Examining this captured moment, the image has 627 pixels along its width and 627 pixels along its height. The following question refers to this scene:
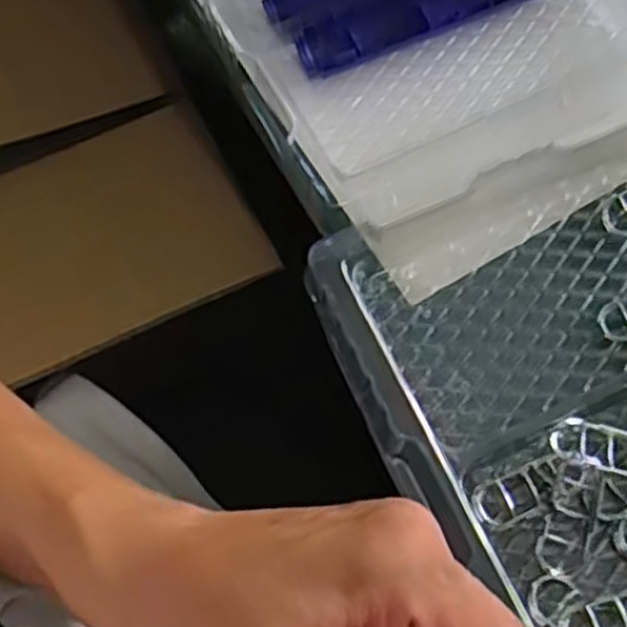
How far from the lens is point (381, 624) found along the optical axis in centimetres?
23.9

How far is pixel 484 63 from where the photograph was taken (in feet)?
1.522

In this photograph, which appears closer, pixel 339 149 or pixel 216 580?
pixel 216 580

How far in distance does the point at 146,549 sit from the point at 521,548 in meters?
0.171

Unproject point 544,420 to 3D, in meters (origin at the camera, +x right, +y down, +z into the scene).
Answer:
(0.101, 0.047, 0.365)

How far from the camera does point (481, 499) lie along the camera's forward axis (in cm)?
36.3

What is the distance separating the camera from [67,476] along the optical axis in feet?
0.977

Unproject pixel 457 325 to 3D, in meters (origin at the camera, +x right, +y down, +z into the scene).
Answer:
(0.069, 0.006, 0.402)

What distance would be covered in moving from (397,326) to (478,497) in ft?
0.289

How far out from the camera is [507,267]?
412 mm

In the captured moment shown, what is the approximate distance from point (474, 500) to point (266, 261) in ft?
1.379

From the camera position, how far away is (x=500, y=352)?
1.304 ft

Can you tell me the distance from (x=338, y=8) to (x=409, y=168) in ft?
0.362

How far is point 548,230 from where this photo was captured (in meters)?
0.419

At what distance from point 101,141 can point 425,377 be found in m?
0.391

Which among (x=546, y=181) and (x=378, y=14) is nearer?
(x=546, y=181)

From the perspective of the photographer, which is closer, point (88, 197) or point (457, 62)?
point (457, 62)

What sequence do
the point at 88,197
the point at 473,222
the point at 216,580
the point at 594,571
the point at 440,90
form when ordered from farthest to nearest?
1. the point at 88,197
2. the point at 440,90
3. the point at 473,222
4. the point at 594,571
5. the point at 216,580

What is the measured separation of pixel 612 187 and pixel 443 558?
25.1cm

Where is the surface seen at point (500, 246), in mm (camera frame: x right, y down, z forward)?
(93, -33, 418)

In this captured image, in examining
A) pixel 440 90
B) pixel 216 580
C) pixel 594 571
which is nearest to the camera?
pixel 216 580

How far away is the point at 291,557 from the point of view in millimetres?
253

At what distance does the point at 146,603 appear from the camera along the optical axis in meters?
0.259
